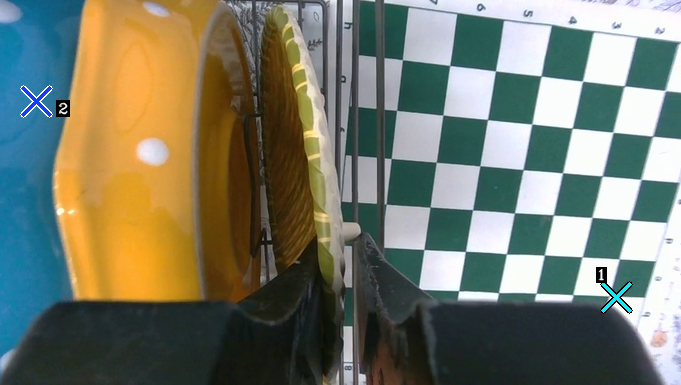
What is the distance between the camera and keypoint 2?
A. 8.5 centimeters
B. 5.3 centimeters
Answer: A. 8.5 centimeters
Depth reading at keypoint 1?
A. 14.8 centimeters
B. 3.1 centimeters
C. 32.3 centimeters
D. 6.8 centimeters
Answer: C. 32.3 centimeters
